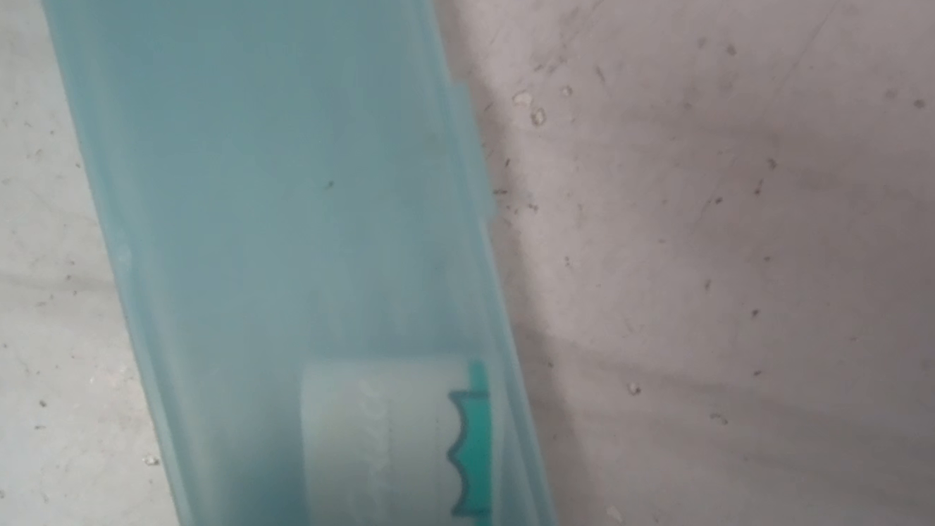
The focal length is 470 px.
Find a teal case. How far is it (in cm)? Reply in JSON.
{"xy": [270, 111], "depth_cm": 10.4}
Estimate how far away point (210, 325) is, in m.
0.105
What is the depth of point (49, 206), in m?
0.108
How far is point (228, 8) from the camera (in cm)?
10.3
